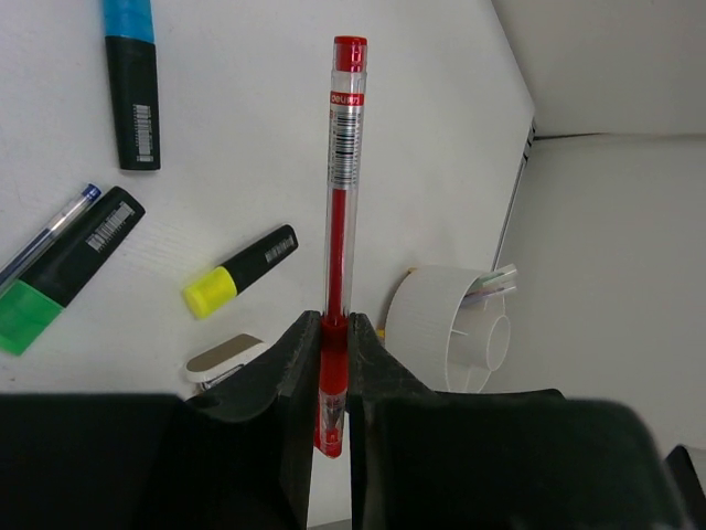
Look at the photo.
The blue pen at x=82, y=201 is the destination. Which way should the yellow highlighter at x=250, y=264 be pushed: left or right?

left

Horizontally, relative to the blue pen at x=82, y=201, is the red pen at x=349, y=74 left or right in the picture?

right

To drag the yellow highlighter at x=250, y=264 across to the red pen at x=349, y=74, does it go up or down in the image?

up

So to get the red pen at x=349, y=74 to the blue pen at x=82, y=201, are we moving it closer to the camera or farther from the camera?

farther

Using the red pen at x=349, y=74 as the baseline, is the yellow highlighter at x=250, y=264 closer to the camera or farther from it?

farther

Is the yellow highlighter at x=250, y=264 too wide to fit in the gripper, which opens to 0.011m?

yes

